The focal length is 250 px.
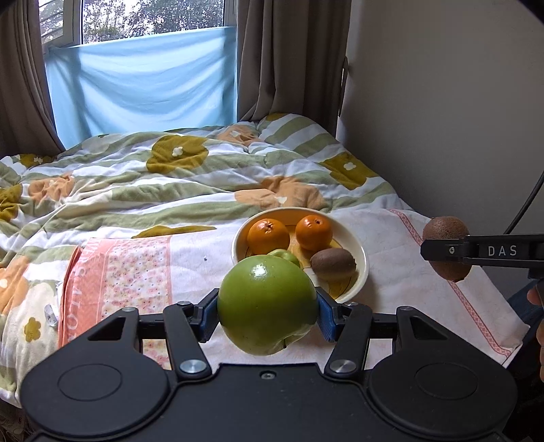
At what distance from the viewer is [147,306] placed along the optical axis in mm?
313

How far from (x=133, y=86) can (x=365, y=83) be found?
131.2 cm

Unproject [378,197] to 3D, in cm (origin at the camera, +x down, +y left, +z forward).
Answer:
(-13.4, -37.9, 80.5)

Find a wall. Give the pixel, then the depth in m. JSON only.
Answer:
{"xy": [441, 101], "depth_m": 0.728}

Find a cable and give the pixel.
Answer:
[526, 204]

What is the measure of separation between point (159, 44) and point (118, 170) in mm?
831

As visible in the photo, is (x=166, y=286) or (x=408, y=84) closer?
(x=166, y=286)

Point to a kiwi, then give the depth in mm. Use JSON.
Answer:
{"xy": [333, 263], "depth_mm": 345}

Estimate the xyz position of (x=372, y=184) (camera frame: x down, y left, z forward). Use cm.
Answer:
(-19.0, -38.6, 87.1)

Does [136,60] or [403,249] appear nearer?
[403,249]

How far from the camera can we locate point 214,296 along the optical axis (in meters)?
0.132

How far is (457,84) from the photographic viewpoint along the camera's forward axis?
0.622 m

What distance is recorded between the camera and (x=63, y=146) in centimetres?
108.2

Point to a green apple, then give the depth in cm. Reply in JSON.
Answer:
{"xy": [267, 304], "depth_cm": 11.4}

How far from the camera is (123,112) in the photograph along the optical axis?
3.961 feet

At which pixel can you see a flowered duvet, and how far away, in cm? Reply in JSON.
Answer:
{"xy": [176, 176], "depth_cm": 87.1}

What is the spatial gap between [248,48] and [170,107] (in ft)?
1.944

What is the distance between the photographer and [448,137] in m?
0.753

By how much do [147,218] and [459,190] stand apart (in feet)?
3.688

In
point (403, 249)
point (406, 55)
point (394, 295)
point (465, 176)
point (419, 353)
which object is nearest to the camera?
point (419, 353)

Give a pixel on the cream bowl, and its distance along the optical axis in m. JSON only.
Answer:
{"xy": [360, 268], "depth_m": 0.357}

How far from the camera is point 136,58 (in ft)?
3.397

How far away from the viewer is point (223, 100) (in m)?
1.388
